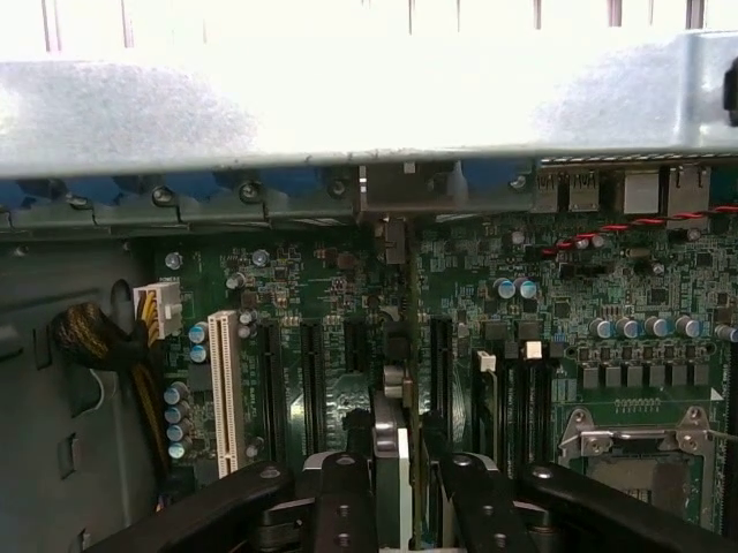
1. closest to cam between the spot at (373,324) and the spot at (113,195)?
It looks like the spot at (113,195) is nearer.
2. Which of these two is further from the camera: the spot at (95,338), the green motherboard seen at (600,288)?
The green motherboard seen at (600,288), by depth.
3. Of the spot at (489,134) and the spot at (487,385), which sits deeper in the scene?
That's the spot at (487,385).
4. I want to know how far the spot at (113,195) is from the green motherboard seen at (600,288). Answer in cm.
It's about 20.3 cm.
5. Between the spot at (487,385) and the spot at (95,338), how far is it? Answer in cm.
Around 15.9 cm, point to point.
